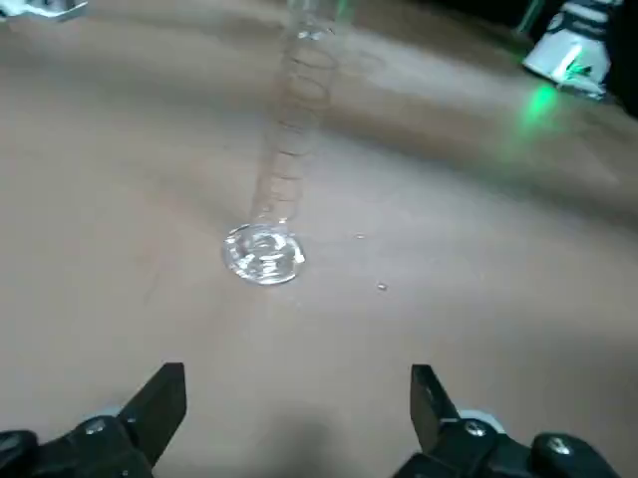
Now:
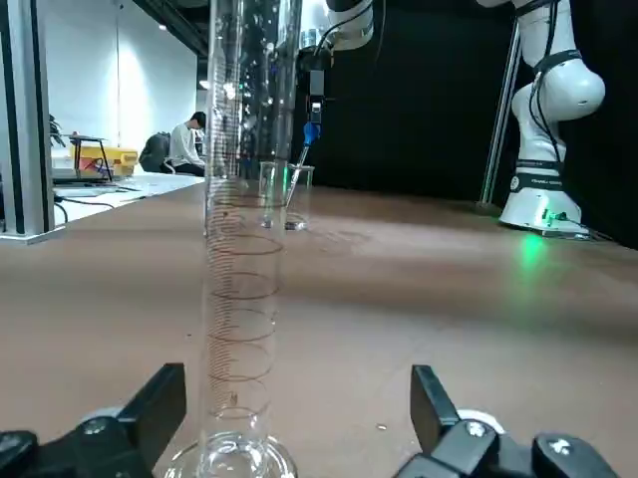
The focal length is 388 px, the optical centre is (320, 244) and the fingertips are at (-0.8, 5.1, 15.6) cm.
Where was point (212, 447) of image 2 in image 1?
[257, 230]
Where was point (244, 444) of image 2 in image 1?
[275, 233]
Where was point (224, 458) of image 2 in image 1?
[262, 238]
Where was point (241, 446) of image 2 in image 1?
[272, 234]
